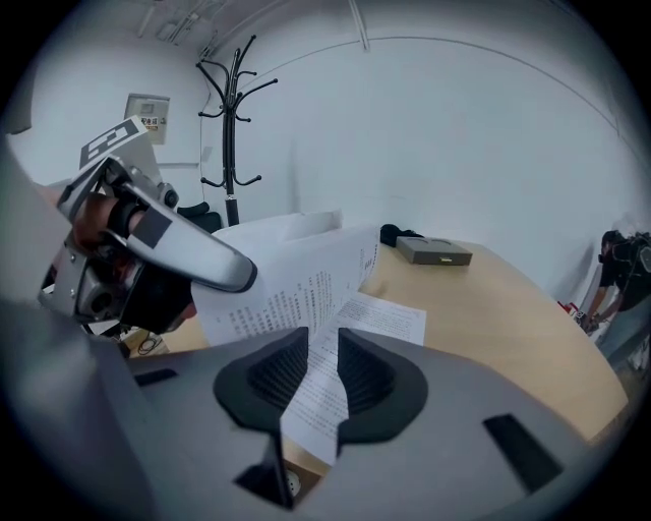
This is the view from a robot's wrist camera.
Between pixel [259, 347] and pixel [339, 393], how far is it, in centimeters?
11.8 cm.

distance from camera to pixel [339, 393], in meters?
0.128 m.

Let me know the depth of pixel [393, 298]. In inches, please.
11.7 in.

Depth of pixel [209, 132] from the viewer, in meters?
1.171 m.

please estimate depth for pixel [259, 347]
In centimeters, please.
7.5 cm.

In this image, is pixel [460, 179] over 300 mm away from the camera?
Yes.

